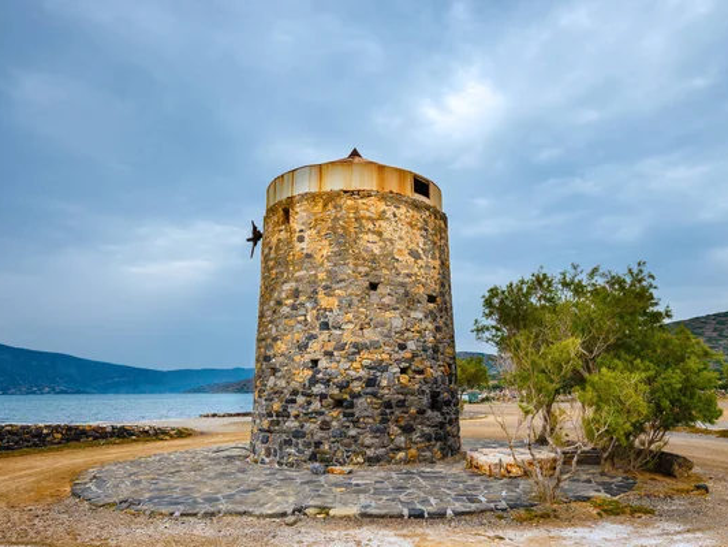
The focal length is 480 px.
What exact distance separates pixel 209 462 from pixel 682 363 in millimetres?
10142

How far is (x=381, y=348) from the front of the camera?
1047 cm

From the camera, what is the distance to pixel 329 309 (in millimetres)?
10651

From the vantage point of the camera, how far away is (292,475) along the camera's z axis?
9361 millimetres

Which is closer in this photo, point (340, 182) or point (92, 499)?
point (92, 499)

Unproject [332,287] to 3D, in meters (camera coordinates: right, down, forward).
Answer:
(-0.69, 0.32, 10.74)

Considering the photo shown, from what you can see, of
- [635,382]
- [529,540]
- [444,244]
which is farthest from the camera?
[444,244]

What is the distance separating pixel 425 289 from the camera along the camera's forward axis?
1132 cm

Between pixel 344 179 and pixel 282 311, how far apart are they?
3.39 metres

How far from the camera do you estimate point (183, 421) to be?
35.8 m

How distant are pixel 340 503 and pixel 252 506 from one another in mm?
1267

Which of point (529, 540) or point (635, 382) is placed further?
point (635, 382)

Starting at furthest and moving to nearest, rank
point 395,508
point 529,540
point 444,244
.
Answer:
point 444,244 → point 395,508 → point 529,540

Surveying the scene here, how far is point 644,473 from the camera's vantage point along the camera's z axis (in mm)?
9224

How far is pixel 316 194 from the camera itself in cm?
1137

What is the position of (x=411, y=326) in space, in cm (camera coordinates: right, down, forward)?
(108, 119, 1084)

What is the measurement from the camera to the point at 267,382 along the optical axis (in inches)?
443

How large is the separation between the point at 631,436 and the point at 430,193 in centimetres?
696

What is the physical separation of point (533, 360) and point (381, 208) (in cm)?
486

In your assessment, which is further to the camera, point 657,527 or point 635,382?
point 635,382

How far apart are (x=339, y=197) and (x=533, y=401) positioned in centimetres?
627

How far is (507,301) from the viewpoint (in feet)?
51.6

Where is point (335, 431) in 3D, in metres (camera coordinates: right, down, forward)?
(-0.60, 3.31, 10.12)
